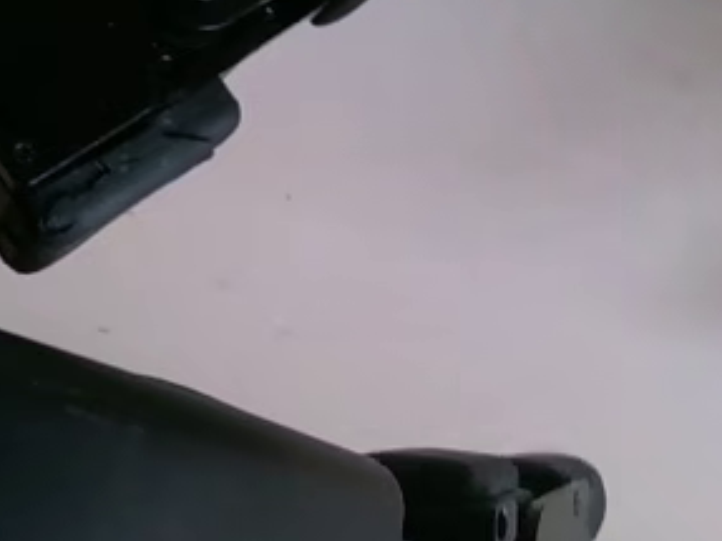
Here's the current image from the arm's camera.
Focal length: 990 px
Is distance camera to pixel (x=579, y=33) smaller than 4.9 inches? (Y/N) N.
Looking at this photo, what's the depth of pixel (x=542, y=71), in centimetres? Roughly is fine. ~30 centimetres.
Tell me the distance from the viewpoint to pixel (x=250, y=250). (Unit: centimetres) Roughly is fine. ~45 centimetres.
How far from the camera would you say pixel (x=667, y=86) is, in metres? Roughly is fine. ~0.30 metres.
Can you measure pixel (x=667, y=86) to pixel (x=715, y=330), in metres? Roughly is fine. ~0.14 metres.
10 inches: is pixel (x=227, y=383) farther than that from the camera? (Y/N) Y.
